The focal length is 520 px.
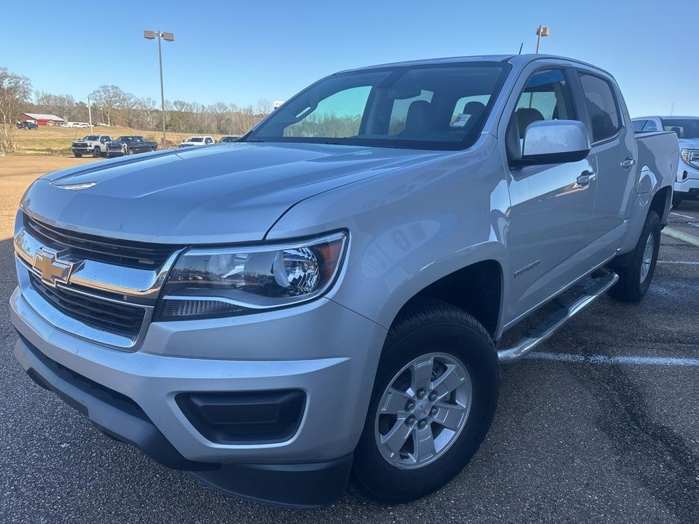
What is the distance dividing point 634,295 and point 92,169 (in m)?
4.41

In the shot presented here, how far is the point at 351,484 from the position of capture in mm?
1992

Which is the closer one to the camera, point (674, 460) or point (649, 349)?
point (674, 460)

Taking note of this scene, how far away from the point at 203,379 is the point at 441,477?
3.84 ft

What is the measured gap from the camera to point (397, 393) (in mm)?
1958

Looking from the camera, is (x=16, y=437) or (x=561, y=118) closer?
(x=16, y=437)

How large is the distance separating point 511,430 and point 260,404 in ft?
5.45

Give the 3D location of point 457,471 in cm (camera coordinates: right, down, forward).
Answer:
(47, 90, 225)

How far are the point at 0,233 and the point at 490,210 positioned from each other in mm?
7266

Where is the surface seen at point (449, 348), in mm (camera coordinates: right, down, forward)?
(395, 343, 2062)

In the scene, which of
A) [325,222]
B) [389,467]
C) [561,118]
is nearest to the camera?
[325,222]

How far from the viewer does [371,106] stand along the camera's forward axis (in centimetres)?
329

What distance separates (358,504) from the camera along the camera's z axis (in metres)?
2.16

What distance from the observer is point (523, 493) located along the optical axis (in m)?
2.24

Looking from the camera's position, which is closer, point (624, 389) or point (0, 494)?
point (0, 494)

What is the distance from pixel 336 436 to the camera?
1671mm

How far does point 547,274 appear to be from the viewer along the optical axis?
113 inches

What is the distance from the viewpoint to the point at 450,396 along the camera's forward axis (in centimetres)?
223

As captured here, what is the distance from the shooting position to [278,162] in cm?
221

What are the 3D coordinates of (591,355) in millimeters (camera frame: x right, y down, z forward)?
(1720, 662, 3717)

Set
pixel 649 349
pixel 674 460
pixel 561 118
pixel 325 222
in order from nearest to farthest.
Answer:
pixel 325 222, pixel 674 460, pixel 561 118, pixel 649 349

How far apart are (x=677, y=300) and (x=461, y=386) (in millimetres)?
3833

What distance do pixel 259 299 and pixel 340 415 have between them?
453mm
